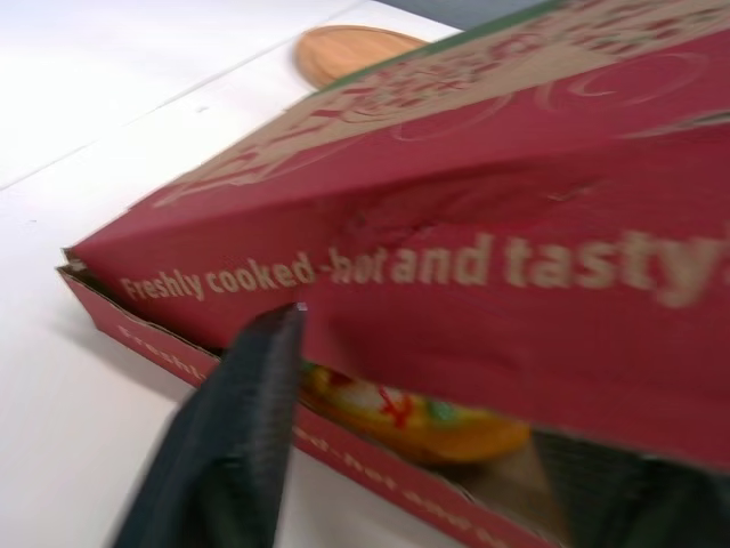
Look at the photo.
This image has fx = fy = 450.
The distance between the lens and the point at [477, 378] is 7.6cm.
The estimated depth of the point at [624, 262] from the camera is 6.2cm.
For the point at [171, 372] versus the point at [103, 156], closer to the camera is the point at [171, 372].
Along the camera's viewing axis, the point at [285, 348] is 7.9cm out.
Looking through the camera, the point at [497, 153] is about 7.1cm away.
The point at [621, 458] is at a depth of 6.4cm.
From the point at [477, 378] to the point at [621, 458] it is 2.3cm.
